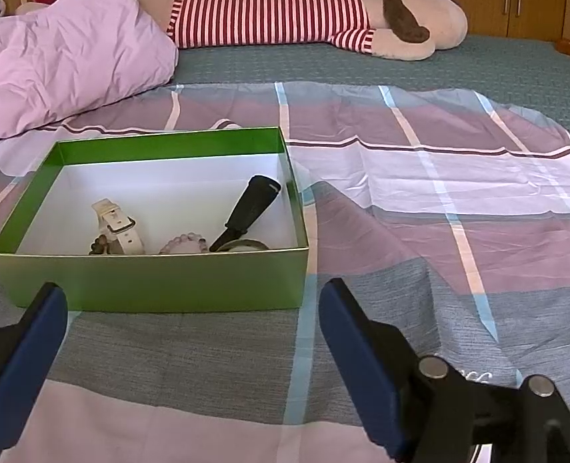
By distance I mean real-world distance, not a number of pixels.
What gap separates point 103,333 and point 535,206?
1.714ft

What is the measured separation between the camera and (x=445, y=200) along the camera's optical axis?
19.02 inches

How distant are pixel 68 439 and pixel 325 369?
7.93 inches

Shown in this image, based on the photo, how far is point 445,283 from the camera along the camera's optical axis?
0.342 m

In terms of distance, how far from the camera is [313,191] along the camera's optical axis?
0.464 meters

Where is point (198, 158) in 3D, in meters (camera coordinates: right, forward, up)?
(-0.102, 0.473, 0.086)

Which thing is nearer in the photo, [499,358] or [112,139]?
[499,358]

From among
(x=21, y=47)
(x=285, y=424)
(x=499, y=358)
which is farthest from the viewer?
(x=21, y=47)

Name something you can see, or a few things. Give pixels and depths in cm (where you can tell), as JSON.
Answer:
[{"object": "black strap", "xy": [246, 208], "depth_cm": 43.3}, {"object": "white watch", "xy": [123, 229], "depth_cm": 34.9}, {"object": "pink bead bracelet", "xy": [185, 242]}, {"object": "green box", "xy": [147, 280], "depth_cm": 31.5}]

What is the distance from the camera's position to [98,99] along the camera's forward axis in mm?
652

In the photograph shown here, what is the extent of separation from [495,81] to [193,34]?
76.3cm

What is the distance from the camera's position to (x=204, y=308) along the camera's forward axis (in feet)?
1.133

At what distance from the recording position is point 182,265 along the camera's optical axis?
0.308 meters

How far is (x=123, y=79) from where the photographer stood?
0.669m

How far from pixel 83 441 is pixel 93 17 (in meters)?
0.747

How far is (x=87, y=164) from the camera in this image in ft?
1.497

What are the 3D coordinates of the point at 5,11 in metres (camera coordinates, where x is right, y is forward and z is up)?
(-0.724, 0.789, 0.583)

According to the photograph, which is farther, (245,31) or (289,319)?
(245,31)
